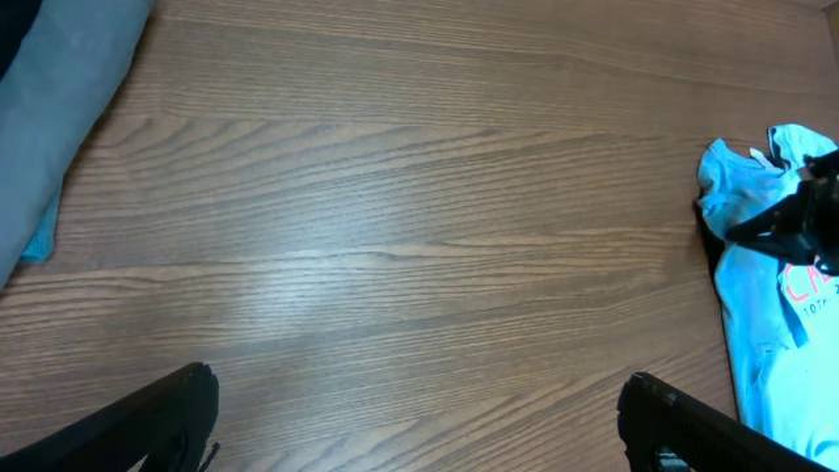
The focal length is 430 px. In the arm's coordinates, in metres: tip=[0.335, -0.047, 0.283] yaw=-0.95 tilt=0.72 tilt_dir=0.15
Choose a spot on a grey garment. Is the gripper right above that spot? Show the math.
Grey garment: at (71, 63)
Spot straight below the gripper: (288, 330)
Gap right in the image ≈ -0.154 m
Gap up in the image ≈ 0.173 m
Image right, in the arm's axes = (cos(yaw), sin(yaw)) = (cos(-0.95), sin(-0.95)) = (0.582, -0.813)
Image up, in the arm's axes = (-sin(yaw), cos(yaw)) = (0.813, 0.582)
Move = gap right × image right + gap up × image up = -0.154 × (0.582, -0.813) + 0.173 × (0.813, 0.582) = (0.051, 0.226) m
Goal = tip + move = (0.335, -0.047) + (0.051, 0.226) = (0.386, 0.179) m
Length of the move = √(0.051² + 0.226²) = 0.232 m
Lined up (within 0.02 m)? 0.232 ≥ 0.02, so no
